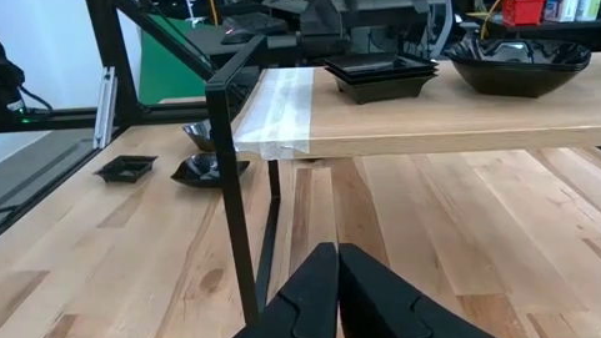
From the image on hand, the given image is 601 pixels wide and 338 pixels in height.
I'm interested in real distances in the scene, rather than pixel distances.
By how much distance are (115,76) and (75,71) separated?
2195 millimetres

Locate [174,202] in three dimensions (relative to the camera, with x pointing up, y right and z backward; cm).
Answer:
(-4.0, -15.0, -48.0)

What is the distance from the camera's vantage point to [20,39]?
2.192 m

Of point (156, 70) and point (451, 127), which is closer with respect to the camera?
point (451, 127)

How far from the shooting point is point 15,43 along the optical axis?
2160 mm

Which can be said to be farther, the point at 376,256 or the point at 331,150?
the point at 376,256

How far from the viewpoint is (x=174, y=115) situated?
759 mm

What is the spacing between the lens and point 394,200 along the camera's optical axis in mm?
454

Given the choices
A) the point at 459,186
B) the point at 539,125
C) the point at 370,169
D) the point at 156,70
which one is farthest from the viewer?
the point at 156,70

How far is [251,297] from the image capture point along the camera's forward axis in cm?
27.6

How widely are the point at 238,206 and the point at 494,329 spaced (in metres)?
0.199

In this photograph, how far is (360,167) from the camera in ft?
1.752

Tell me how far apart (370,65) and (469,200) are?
23.1 centimetres

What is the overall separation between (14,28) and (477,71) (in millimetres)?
2585

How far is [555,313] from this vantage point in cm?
28.9

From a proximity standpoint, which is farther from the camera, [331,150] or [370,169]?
[370,169]

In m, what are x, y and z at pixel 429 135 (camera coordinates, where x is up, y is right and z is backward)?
(0.018, 0.070, -0.222)

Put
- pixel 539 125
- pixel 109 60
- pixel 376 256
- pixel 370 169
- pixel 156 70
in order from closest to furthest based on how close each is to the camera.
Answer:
pixel 539 125 → pixel 376 256 → pixel 370 169 → pixel 109 60 → pixel 156 70

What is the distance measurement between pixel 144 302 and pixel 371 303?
0.306 m

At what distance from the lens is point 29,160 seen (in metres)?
0.642

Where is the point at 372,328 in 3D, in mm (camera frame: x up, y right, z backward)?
(-28, 12, -69)

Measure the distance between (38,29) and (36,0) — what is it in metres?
0.155

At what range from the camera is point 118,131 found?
28.63 inches
